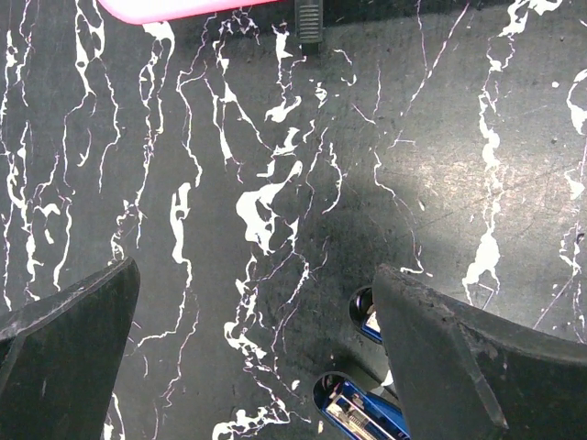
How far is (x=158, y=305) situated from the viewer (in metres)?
0.259

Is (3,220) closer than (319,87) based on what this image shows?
No

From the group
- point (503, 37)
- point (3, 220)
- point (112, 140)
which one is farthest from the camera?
point (3, 220)

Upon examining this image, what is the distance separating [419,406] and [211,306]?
16.6 cm

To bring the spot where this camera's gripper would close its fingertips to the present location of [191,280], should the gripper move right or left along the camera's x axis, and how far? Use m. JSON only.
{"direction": "left", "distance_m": 0.051}

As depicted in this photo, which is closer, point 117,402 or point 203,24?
point 203,24

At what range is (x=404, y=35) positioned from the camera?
0.217m

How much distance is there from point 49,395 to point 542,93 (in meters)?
0.236

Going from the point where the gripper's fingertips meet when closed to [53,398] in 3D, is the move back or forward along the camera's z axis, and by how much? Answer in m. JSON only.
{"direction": "back", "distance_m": 0.063}

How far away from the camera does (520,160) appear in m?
0.207

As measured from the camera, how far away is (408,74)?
21.7cm

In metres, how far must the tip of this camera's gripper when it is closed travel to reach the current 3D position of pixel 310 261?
0.089

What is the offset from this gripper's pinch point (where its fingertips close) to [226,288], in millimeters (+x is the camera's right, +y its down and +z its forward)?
(-27, 24, 99)

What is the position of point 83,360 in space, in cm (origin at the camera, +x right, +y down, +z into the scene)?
(-5.6, 3.8, 10.0)

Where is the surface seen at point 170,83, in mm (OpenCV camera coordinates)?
(-80, -88, 250)

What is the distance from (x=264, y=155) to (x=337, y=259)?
7.5cm

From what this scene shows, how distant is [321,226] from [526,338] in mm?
153

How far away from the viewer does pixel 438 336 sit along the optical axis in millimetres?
98

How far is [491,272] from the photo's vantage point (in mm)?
212

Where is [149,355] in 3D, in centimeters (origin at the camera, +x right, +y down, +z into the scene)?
(-9.9, 9.3, 26.3)

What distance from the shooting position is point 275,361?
24.2 centimetres

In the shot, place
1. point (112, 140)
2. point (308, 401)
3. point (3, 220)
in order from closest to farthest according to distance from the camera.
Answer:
point (308, 401) → point (112, 140) → point (3, 220)

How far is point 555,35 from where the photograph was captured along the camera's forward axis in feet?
0.660

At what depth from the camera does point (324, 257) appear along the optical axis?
232 millimetres

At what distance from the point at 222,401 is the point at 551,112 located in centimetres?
24.6

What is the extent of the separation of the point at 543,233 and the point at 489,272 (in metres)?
0.031
